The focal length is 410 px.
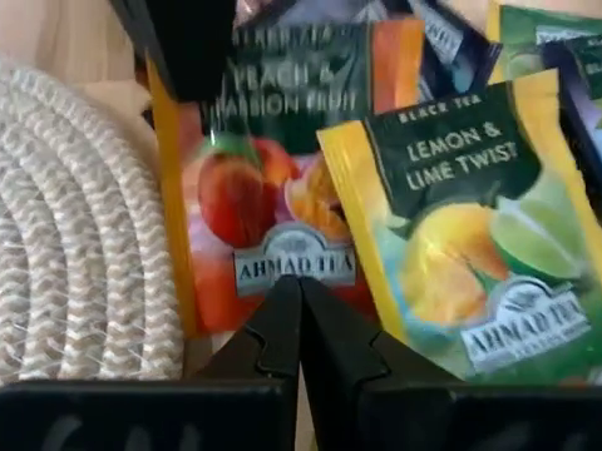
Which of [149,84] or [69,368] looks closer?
[69,368]

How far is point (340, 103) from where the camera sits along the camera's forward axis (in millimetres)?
102

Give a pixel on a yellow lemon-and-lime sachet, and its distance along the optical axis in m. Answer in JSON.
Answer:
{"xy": [478, 238], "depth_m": 0.095}

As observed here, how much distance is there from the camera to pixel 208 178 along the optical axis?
9.4 centimetres

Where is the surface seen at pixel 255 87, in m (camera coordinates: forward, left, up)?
(0.101, 0.012, 0.035)

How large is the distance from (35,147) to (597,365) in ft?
0.439

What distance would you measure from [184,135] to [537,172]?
85 millimetres

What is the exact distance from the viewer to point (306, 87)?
0.102 m

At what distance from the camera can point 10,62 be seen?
9.7 centimetres

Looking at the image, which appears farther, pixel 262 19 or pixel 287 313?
pixel 262 19

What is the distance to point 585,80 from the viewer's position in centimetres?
11.2

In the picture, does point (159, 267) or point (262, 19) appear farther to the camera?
point (262, 19)

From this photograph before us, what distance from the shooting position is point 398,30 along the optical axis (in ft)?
0.358

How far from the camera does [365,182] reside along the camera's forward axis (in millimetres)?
97

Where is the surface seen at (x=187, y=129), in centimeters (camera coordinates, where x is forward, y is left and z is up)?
(9.6, 2.8, 2.3)

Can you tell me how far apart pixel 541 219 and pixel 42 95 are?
0.405 feet

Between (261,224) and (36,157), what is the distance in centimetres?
5.5

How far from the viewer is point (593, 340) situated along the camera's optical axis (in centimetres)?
9.1
